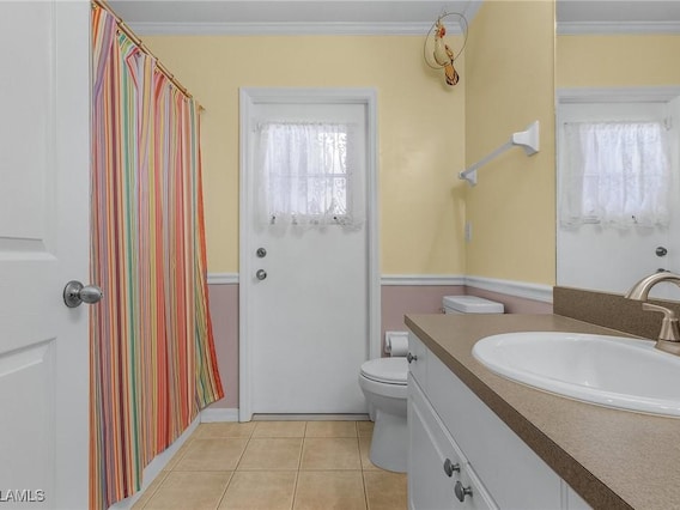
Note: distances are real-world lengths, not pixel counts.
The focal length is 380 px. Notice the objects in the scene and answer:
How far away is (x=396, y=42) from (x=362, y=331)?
70.8 inches

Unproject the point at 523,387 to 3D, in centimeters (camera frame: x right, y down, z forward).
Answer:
(28, 20, 58)

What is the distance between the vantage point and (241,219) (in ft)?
7.63

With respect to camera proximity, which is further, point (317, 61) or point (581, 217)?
point (317, 61)

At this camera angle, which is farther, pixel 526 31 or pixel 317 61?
pixel 317 61

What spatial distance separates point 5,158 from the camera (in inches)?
28.4

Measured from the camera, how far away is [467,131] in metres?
2.29

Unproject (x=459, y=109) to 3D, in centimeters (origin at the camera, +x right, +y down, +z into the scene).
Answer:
(73, -89, 233)

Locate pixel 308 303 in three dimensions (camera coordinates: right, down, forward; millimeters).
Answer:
(-200, 308, 2413)

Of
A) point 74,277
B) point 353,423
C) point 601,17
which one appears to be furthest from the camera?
point 353,423

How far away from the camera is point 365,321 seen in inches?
94.8

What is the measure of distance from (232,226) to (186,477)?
133 centimetres

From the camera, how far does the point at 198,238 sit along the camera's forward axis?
2.17 metres

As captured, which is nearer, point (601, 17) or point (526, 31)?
point (601, 17)

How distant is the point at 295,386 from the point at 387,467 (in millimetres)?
813

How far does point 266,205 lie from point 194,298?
0.70 metres

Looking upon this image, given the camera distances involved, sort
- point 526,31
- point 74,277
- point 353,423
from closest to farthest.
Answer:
point 74,277, point 526,31, point 353,423

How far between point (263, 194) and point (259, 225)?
0.20m

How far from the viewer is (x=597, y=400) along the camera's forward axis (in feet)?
1.67

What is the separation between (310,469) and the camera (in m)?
1.79

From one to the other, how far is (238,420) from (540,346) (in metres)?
1.97

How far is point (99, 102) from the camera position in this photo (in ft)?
4.20

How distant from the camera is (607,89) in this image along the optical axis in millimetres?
1024
